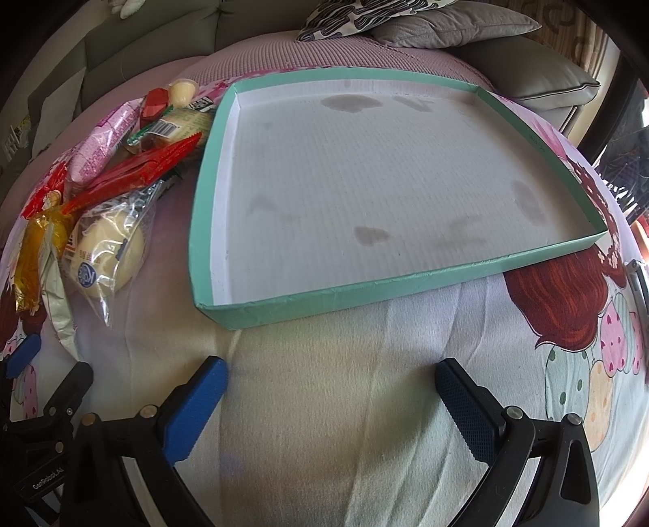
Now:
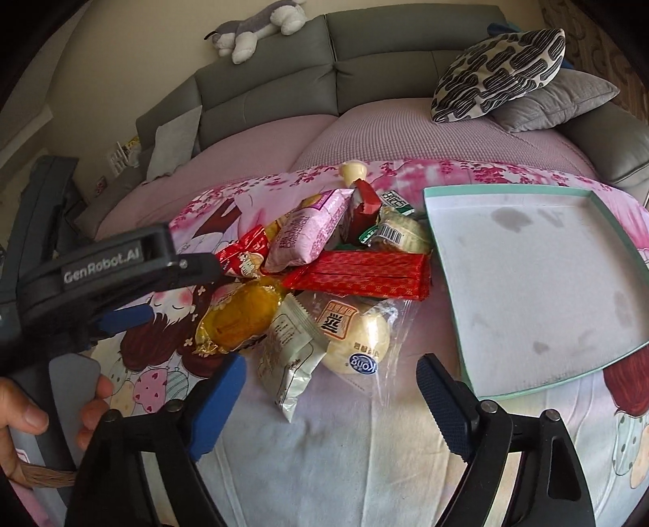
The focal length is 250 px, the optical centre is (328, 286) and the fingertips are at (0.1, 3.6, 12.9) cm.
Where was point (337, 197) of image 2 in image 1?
[126, 110]
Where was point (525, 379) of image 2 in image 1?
[338, 282]
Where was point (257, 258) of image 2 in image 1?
[54, 195]
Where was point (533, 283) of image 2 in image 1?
[365, 156]
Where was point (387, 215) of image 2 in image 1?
[171, 113]
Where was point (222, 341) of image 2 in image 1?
[31, 292]
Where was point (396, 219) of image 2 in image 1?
[179, 114]
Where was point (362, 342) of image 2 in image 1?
[85, 248]
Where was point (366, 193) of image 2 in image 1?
[153, 97]
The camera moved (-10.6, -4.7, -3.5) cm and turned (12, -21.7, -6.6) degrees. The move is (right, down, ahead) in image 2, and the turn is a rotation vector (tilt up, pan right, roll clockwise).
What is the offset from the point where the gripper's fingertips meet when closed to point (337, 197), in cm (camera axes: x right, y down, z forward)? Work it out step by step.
In image 1: (126, 110)
Lens distortion: too large to triangulate
Depth ≈ 23.4 cm
Right of the camera ≈ 0.9 cm
Down from the camera ≈ -8.8 cm
From the fingertips = (right, down, depth) - fingertips = (0.9, -8.8, 23.4) - (0.1, 3.6, 12.9) = (0.8, -12.4, 10.5) cm
Between the fingers? no
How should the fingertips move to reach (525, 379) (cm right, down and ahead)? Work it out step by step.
In image 1: (338, 282)
Lens distortion: too large to triangulate
Depth ≈ 13.9 cm
Right of the camera ≈ 15.2 cm
Down from the camera ≈ 7.2 cm
From the fingertips = (right, down, depth) - fingertips = (15.2, 7.2, 13.9) - (0.1, 3.6, 12.9) = (15.1, 3.6, 1.0) cm
Between the fingers? no
